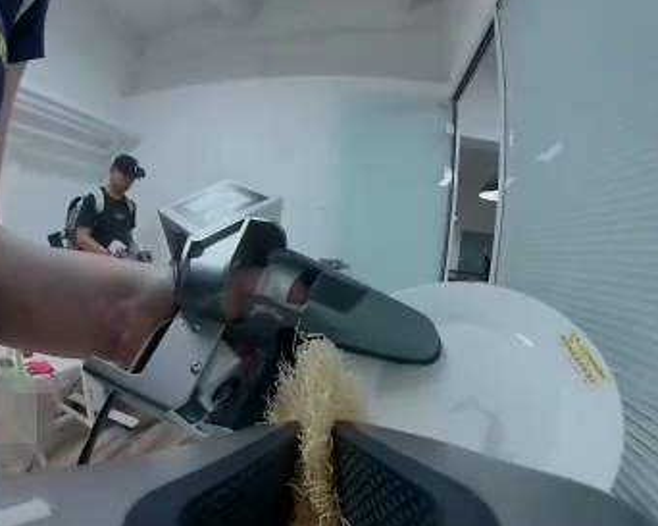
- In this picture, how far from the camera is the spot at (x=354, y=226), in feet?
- About 6.9 feet.
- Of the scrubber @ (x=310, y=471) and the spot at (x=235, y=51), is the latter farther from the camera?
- Yep.
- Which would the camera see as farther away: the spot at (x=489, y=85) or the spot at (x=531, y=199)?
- The spot at (x=489, y=85).
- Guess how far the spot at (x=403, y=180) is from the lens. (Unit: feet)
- About 6.7 feet.
